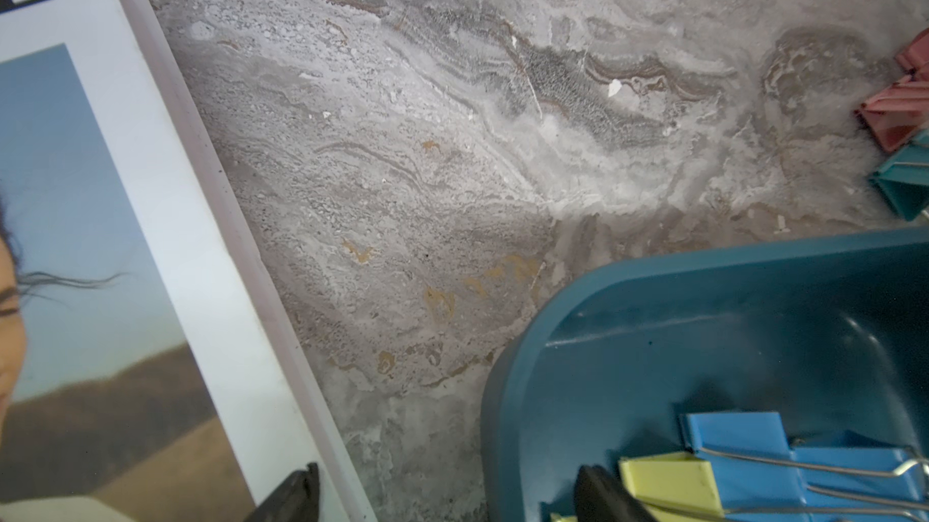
### How far are the tips of the gripper jaws from the magazine?
0.082 m

